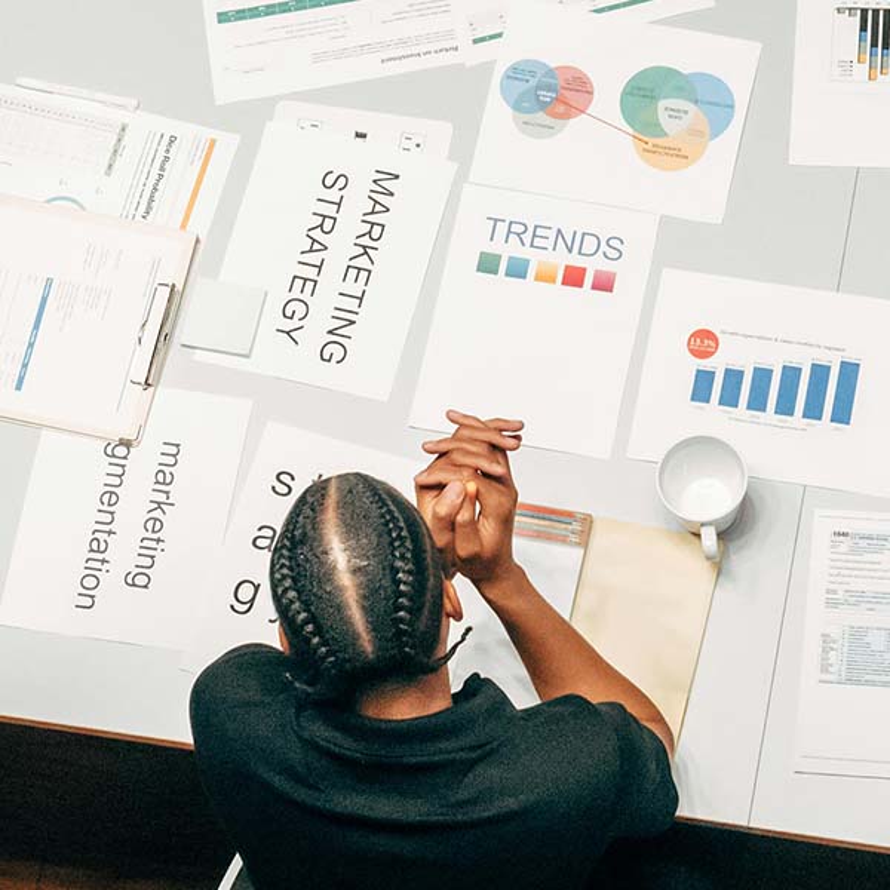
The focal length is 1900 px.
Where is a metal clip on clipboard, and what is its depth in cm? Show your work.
Pixel: (155, 335)
Edges: (141, 386), (169, 284)
Size in the image = sqrt((169 - 141)**2 + (386 - 284)**2) = 106 px
Real size ~ 11.4 cm
Depth = focal length * real size / size in the image = 1900 * 11.4 / 106 = 204.3 cm
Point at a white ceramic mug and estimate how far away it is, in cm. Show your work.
Pixel: (703, 487)
Edges: (694, 436), (715, 558)
Size in the image = sqrt((715 - 694)**2 + (558 - 436)**2) = 124 px
Real size ~ 12.5 cm
Depth = focal length * real size / size in the image = 1900 * 12.5 / 124 = 191.5 cm
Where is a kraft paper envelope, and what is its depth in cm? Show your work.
Pixel: (647, 607)
Edges: (626, 522), (678, 737)
Size in the image = sqrt((678 - 626)**2 + (737 - 522)**2) = 221 px
Real size ~ 22.0 cm
Depth = focal length * real size / size in the image = 1900 * 22.0 / 221 = 189.1 cm
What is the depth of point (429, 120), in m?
2.104
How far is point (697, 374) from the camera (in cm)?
197.5
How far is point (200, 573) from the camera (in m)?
1.942
